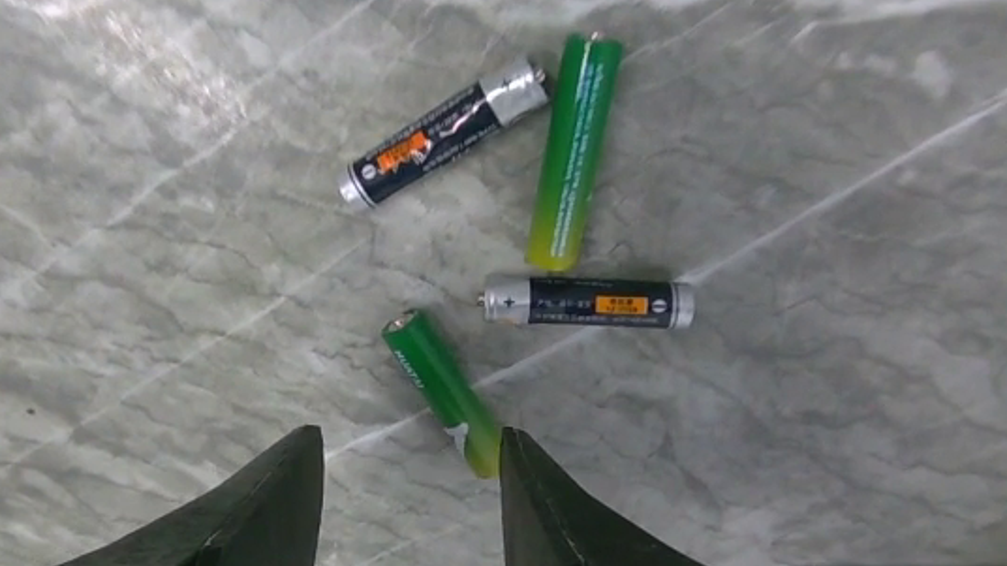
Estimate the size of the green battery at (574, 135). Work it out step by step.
Actual span ≈ 4.3 cm
Endpoints: (546, 269), (596, 34)
Span in the image = √((596 − 546)² + (269 − 34)²) = 240 px
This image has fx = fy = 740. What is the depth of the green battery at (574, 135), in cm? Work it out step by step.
Depth = focal length × actual span / span in the image = 740 × 4.3 / 240 = 13.3 cm
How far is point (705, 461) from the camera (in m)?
0.177
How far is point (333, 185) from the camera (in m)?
0.151
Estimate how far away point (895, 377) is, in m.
0.162
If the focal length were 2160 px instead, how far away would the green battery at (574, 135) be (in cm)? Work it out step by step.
Depth = focal length × actual span / span in the image = 2160 × 4.3 / 240 = 38.7 cm
